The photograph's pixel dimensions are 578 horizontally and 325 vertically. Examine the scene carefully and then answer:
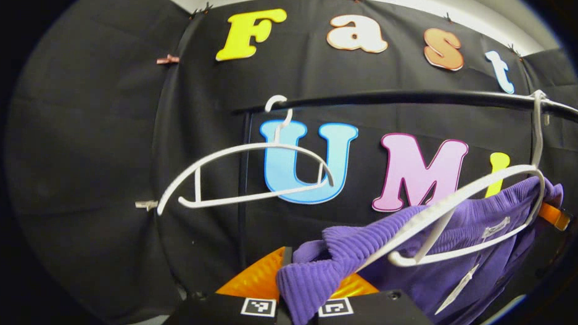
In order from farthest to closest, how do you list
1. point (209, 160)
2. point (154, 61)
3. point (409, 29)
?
point (154, 61) > point (409, 29) > point (209, 160)

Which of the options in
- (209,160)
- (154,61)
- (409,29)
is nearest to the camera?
(209,160)

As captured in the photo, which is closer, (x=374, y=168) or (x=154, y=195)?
(x=374, y=168)

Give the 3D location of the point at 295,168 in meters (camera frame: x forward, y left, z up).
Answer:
(0.641, -0.020, -0.021)

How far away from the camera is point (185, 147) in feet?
2.358

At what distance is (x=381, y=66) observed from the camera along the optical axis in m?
0.555

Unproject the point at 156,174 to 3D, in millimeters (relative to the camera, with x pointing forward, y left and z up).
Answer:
(725, 579, -67)

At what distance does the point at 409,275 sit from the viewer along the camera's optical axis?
14.3cm

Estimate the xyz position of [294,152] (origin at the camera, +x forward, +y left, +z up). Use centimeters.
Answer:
(64.0, -1.8, 3.6)

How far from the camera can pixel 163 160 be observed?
0.721 meters

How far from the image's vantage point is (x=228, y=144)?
0.679 m

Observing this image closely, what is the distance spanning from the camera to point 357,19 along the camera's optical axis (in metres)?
0.566

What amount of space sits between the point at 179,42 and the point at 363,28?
2.924 ft

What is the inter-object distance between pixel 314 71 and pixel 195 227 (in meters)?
0.815

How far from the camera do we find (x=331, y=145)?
61.0cm

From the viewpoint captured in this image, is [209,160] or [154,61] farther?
[154,61]

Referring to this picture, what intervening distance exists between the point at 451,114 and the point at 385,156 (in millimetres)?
320

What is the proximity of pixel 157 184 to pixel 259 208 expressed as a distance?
0.486m

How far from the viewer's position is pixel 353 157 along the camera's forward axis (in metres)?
0.597

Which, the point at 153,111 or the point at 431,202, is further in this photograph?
the point at 153,111

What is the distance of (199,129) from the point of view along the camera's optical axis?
27.63 inches

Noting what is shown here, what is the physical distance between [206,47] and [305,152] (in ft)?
2.547

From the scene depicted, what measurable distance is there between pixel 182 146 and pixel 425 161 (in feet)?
2.990
